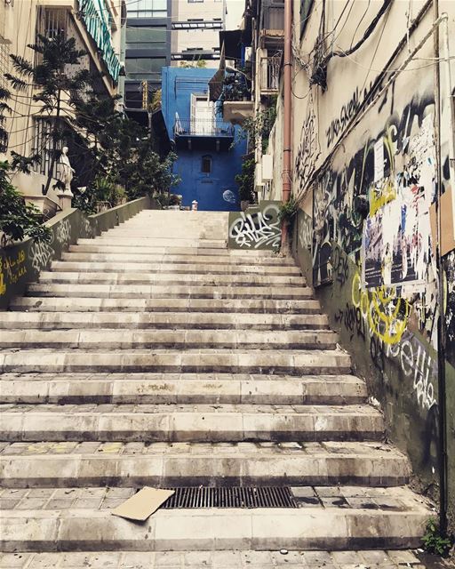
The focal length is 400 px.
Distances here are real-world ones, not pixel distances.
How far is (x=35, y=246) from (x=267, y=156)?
8230 millimetres

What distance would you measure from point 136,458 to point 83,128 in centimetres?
1383

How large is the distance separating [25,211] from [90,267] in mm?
1583

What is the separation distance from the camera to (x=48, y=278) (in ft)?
22.3

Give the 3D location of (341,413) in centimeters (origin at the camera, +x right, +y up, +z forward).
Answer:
(114, -129, 397)

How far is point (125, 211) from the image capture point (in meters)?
13.1

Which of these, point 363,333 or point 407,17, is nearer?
point 407,17

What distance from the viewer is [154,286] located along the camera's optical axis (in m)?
6.69

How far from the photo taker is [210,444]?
369 centimetres

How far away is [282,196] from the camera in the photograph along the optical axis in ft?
31.4

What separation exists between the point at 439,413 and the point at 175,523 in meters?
2.08

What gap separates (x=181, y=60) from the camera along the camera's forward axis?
126 feet

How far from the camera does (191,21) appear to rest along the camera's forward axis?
3962 centimetres

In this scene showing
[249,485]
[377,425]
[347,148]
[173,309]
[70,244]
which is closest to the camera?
[249,485]

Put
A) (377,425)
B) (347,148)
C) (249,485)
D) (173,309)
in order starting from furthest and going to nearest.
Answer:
(173,309)
(347,148)
(377,425)
(249,485)

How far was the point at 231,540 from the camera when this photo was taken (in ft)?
9.06

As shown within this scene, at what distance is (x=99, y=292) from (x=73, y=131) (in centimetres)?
868

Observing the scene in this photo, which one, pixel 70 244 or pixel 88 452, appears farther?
pixel 70 244

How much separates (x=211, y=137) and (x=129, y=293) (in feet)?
69.5

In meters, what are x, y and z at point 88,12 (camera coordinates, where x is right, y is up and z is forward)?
(-5.88, 11.51, 16.86)

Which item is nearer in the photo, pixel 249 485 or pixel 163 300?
pixel 249 485

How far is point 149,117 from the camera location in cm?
2561

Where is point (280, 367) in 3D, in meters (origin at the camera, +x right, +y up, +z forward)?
(0.65, -1.02, 4.89)
